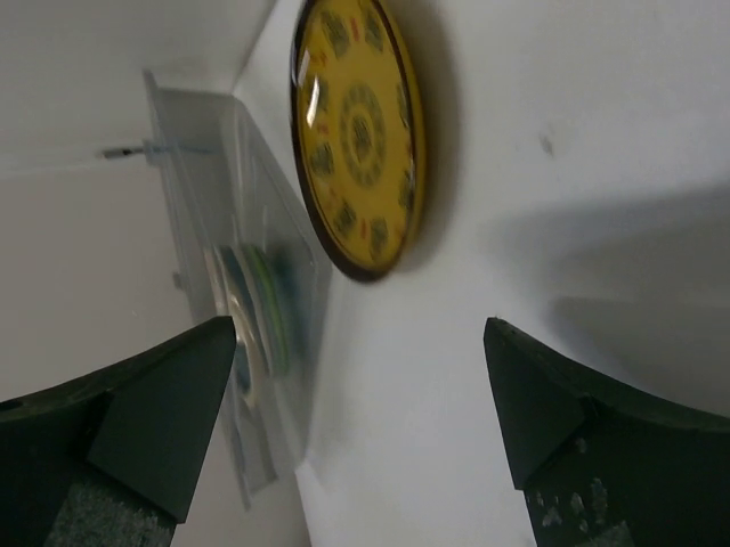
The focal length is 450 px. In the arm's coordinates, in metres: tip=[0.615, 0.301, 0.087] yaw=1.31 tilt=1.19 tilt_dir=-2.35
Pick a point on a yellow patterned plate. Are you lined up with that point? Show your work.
Yellow patterned plate: pixel (358, 136)
Spot straight below the gripper: (498, 295)
Error right in the picture ≈ -0.111 m
Error up in the picture ≈ 0.049 m
Picture right, in the arm's axes = (cos(yaw), sin(yaw)) = (cos(1.31), sin(1.31)) = (0.258, 0.966)
Picture up, in the arm's axes = (-sin(yaw), cos(yaw)) = (-0.966, 0.258)
Move = error right × picture right + error up × picture up = -0.111 × (0.258, 0.966) + 0.049 × (-0.966, 0.258) = (-0.076, -0.095) m
Target = tip + move = (0.615, 0.301) + (-0.076, -0.095) = (0.539, 0.206) m
Length of the move = √((-0.076)² + (-0.095)²) = 0.122 m
Lined up (within 0.02 m)? 0.122 ≥ 0.02, so no
